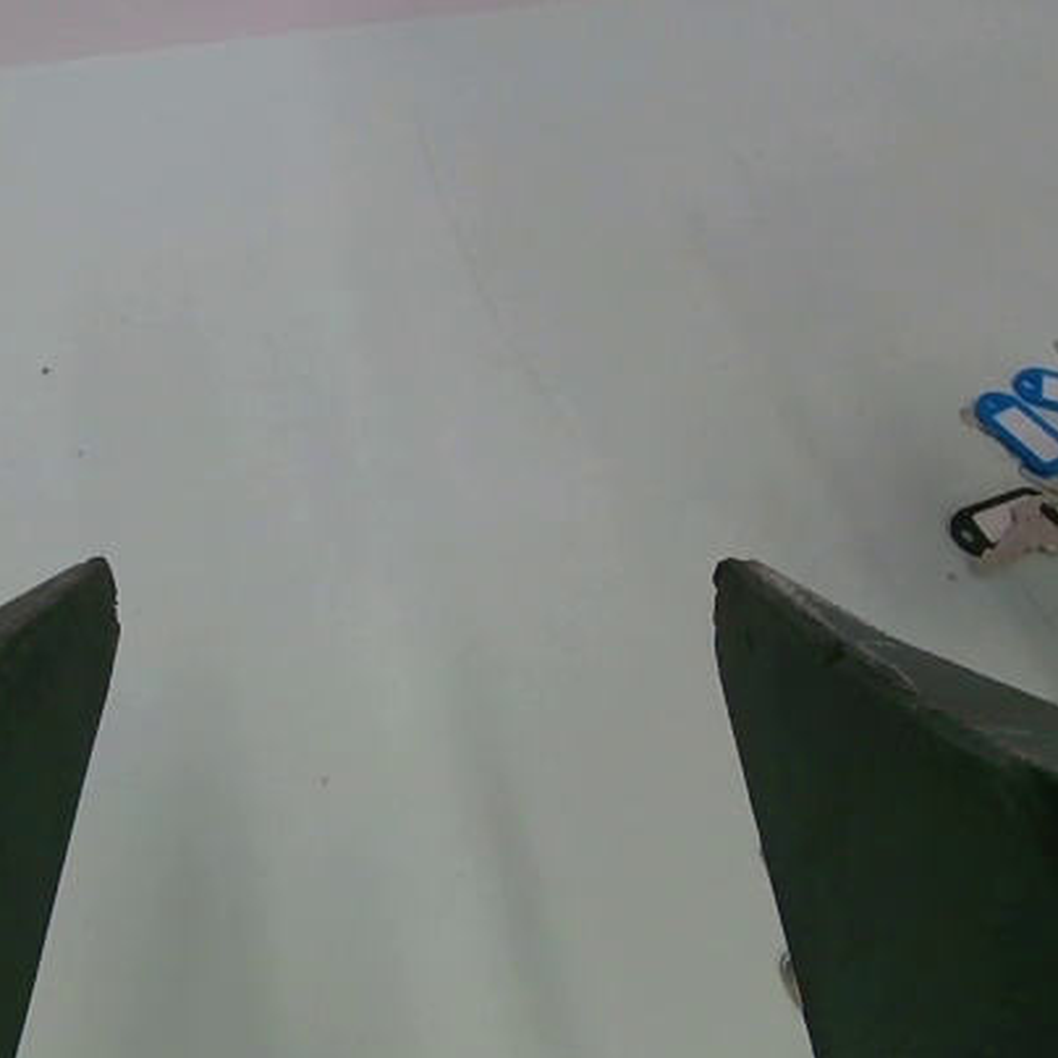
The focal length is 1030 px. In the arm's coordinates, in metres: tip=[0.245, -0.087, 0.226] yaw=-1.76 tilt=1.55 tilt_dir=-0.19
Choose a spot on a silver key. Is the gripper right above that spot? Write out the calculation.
Silver key: pixel (1038, 535)
Going straight down, the gripper lands at: (429, 956)
Gap right in the image ≈ 0.247 m
Gap up in the image ≈ 0.153 m
Image right, in the arm's axes = (cos(yaw), sin(yaw)) = (cos(-1.76), sin(-1.76)) = (-0.188, -0.982)
Image up, in the arm's axes = (-sin(yaw), cos(yaw)) = (0.982, -0.188)
Move = gap right × image right + gap up × image up = 0.247 × (-0.188, -0.982) + 0.153 × (0.982, -0.188) = (0.104, -0.271) m
Target = tip + move = (0.245, -0.087) + (0.104, -0.271) = (0.349, -0.358) m
Distance to move = √(0.104² + (-0.271)²) = 0.290 m
Lined up (within 0.02 m)? 0.290 ≥ 0.02, so no
